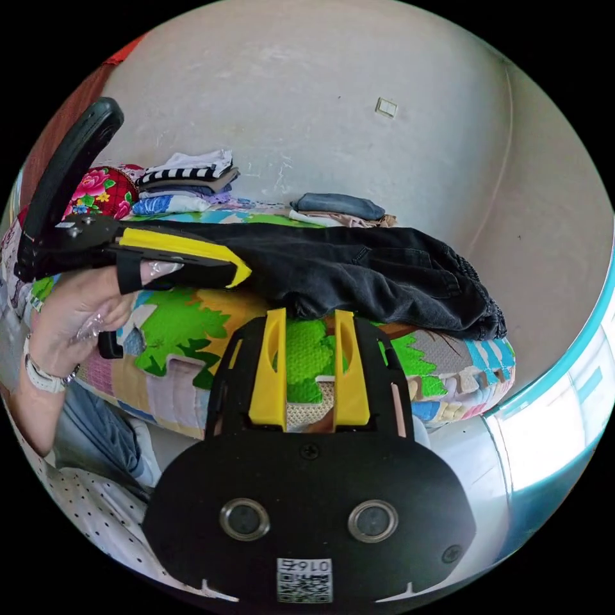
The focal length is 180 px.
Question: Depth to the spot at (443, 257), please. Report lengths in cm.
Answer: roughly 39.8 centimetres

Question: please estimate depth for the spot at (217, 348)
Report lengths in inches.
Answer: roughly 7.5 inches

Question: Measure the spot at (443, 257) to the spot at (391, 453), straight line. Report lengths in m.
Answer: roughly 0.530 metres

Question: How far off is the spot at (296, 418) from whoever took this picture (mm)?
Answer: roughly 164 millimetres

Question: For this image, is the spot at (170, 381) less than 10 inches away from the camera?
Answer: yes

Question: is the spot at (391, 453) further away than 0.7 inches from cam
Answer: yes

